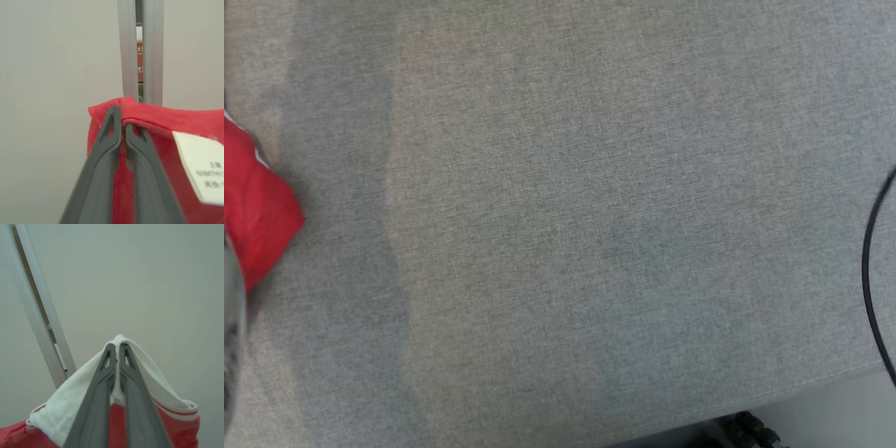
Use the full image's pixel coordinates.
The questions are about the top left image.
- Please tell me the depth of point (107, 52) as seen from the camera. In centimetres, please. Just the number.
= 35.4
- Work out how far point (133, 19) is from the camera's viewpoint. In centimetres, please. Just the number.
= 34.8
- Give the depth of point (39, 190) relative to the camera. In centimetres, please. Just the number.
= 42.0
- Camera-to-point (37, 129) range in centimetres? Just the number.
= 37.4
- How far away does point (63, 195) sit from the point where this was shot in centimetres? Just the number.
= 43.8
